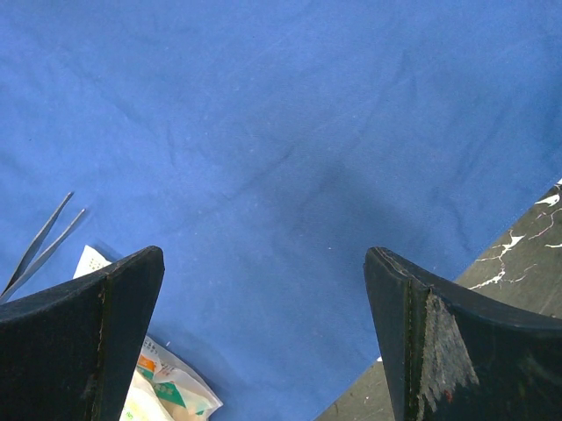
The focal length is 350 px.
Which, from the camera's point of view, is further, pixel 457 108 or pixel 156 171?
pixel 156 171

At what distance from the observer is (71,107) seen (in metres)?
0.28

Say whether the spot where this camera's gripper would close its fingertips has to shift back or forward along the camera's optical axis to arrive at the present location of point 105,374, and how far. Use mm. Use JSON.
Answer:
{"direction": "back", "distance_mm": 52}

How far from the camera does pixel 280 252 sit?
252 millimetres

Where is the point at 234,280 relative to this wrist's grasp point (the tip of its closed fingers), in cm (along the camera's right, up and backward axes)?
(-2.8, -3.3, -11.0)

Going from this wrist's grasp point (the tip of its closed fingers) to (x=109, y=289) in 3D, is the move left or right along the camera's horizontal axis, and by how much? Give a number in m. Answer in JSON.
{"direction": "left", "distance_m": 0.042}

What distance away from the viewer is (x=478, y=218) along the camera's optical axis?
224 millimetres

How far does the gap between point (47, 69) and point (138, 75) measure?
0.09 metres

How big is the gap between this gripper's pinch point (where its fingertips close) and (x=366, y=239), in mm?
112

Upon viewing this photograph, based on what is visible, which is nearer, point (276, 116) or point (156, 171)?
point (276, 116)

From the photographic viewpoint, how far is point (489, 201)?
0.22 metres

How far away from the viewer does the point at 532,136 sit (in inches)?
8.51

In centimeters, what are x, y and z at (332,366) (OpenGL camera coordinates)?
(3.6, -10.9, -24.6)

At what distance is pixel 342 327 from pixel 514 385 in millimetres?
191

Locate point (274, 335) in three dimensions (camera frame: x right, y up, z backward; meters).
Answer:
(-0.005, -0.090, -0.254)

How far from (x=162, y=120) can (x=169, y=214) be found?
7.3 cm

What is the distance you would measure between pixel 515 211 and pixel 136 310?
0.746 feet

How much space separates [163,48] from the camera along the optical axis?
0.27m

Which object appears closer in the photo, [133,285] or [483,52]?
[133,285]

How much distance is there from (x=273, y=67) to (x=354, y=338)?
0.20 m

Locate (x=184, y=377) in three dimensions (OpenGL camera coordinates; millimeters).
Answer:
(-71, -120, -251)

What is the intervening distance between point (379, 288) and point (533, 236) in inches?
6.36

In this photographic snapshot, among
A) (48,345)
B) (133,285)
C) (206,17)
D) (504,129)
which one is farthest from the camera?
(206,17)

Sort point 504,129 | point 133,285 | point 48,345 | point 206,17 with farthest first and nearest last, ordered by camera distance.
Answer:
1. point 206,17
2. point 504,129
3. point 133,285
4. point 48,345

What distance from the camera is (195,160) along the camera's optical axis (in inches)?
10.33

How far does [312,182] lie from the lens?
0.24 m

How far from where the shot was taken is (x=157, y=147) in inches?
10.57
